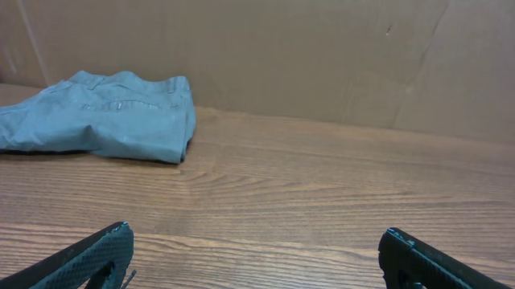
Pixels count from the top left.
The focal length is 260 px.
How far to the left or right of where the gripper is pointing is the denim?
Answer:
left: 229 mm
Does the TCP fall short of the denim after 750 mm along its heading?
Answer:
no
